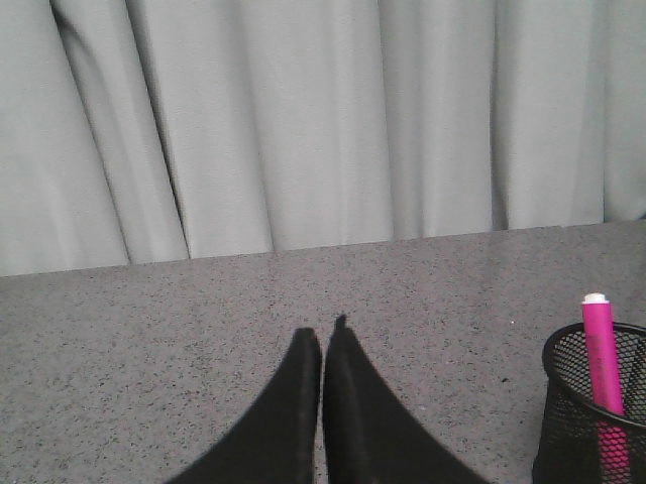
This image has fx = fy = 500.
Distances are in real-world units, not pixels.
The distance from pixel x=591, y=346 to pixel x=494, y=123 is 403 millimetres.
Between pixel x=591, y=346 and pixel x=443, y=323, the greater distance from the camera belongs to pixel x=443, y=323.
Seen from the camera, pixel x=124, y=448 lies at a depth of 364 millimetres.
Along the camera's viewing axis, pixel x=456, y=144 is 613 millimetres out.
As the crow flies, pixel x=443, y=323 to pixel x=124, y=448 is 292 millimetres.
